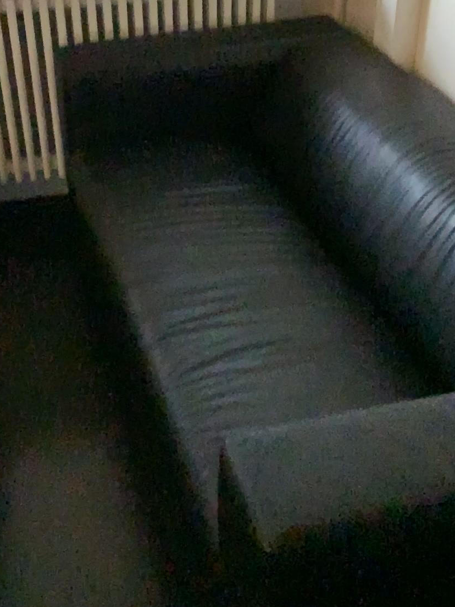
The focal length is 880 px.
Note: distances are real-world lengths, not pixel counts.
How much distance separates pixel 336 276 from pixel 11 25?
1.32m

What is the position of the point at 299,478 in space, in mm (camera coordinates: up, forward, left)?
(-216, 1127, -89)

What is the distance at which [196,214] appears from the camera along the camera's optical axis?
2.05m

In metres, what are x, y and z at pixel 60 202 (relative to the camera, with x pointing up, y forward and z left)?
(0.34, 2.93, 0.56)

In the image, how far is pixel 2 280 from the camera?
8.43ft

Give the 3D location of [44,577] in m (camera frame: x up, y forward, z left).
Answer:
(-0.53, 1.78, 0.36)

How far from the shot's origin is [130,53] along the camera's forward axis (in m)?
2.34

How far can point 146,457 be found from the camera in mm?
1697

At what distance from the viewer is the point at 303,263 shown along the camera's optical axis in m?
1.91

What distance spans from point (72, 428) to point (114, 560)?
0.38 meters

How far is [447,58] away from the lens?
2.15 meters

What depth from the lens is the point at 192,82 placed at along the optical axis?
242 centimetres

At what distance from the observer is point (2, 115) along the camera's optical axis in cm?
269

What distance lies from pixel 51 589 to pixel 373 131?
117 centimetres

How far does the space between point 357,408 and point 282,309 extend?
285 mm

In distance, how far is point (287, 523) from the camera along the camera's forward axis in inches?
42.9
